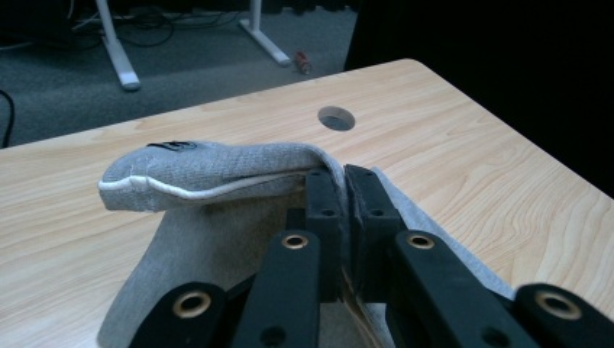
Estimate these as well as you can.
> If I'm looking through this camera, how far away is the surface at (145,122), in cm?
34.0 cm.
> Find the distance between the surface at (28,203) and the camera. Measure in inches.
10.1 in.
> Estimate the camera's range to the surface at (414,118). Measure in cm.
44.2 cm.
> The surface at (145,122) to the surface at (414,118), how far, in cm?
34.4 cm.
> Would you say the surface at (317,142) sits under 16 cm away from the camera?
No.
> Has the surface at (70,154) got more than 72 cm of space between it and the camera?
No.
